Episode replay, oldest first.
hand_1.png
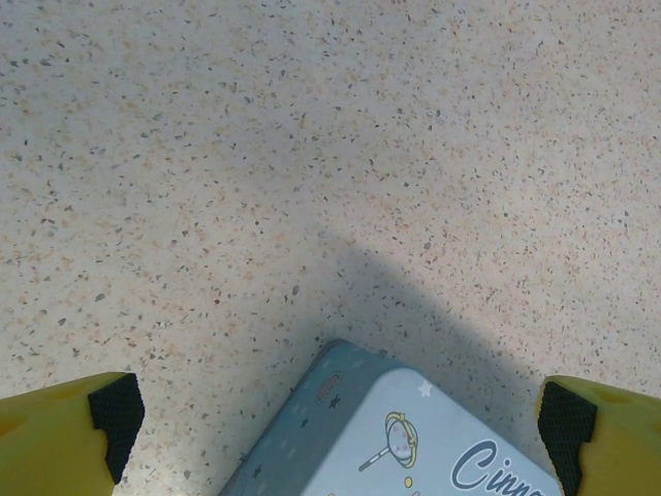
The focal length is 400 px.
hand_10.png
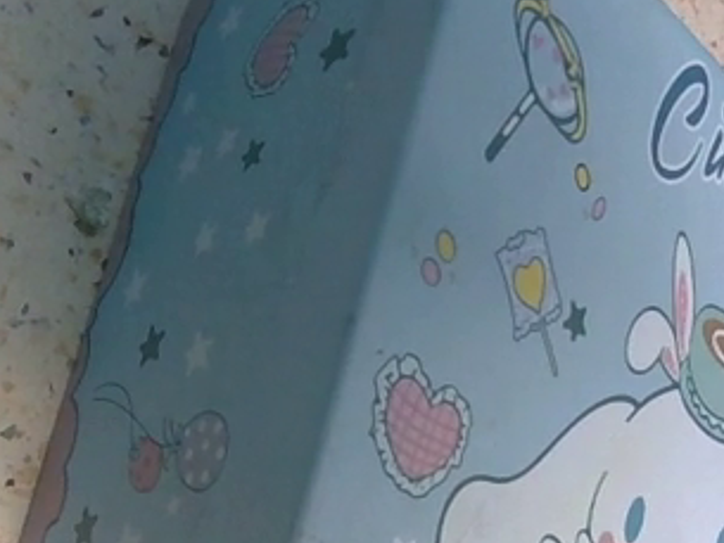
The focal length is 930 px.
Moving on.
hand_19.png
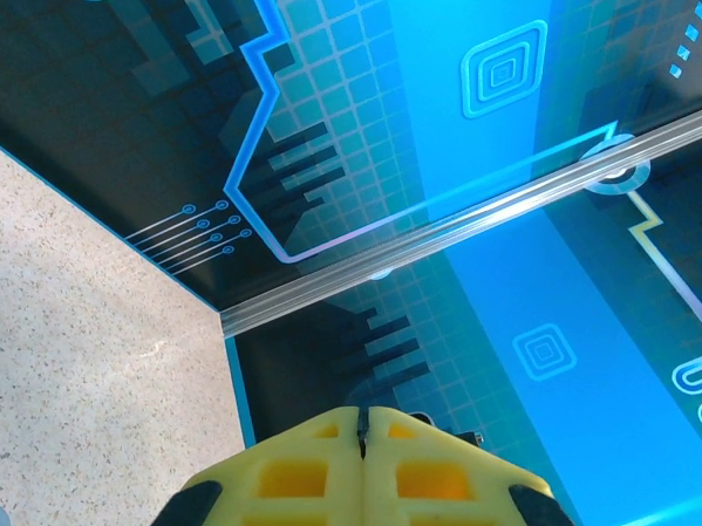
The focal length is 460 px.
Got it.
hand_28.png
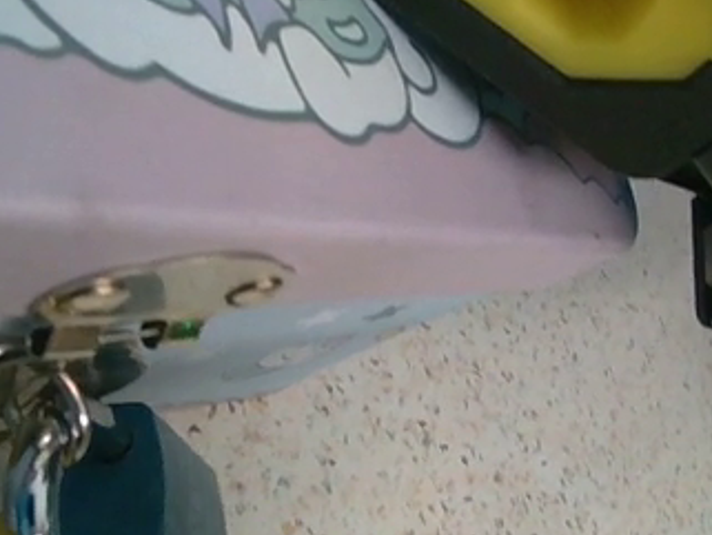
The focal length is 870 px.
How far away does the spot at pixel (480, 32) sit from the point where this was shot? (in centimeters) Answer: ~8.3 cm
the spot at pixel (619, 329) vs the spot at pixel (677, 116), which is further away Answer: the spot at pixel (619, 329)
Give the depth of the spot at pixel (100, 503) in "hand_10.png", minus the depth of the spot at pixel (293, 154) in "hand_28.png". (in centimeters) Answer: 8.1 cm
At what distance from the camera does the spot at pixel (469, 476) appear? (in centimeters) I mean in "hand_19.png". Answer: ~6.6 cm
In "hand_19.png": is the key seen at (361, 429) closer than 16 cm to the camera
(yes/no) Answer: yes
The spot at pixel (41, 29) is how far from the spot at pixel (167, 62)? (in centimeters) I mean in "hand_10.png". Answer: ~2.3 cm
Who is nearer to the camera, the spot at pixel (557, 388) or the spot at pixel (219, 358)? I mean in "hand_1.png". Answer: the spot at pixel (557, 388)
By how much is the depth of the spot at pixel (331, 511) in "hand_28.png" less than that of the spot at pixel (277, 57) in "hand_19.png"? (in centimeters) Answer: 32.3 cm
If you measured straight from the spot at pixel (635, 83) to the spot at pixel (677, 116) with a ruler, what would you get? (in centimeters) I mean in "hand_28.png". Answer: ~0.5 cm
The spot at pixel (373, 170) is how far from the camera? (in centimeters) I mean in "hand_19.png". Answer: ~67.2 cm
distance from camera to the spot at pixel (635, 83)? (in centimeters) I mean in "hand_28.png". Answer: ~7.9 cm
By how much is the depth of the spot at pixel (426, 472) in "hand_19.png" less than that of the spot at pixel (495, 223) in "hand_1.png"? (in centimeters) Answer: 19.1 cm
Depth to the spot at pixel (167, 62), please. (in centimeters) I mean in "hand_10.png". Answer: ~17.9 cm
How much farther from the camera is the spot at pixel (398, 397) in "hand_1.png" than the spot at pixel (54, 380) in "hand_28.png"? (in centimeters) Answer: 7.6 cm
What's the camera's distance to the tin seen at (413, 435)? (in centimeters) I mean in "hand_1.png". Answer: ~15.4 cm
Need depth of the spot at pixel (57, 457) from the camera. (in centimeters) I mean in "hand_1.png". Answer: ~6.9 cm
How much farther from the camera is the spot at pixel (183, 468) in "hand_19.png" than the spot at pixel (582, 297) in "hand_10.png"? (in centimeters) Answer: 36.8 cm
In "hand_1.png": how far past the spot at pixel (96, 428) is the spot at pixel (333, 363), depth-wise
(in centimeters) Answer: ~12.2 cm
